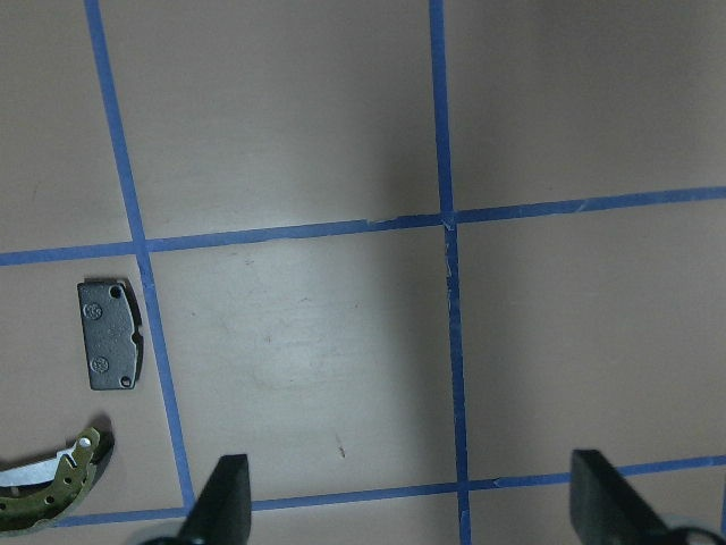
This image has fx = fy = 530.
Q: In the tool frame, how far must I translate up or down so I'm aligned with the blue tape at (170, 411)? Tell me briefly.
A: It's 0.089 metres down in the gripper's frame.
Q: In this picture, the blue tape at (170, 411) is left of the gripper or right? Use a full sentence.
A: For alignment with the blue tape at (170, 411), the direction of travel is left.
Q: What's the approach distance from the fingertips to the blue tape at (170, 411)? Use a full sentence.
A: The approach-axis offset between the TCP and the blue tape at (170, 411) is 0.272 metres.
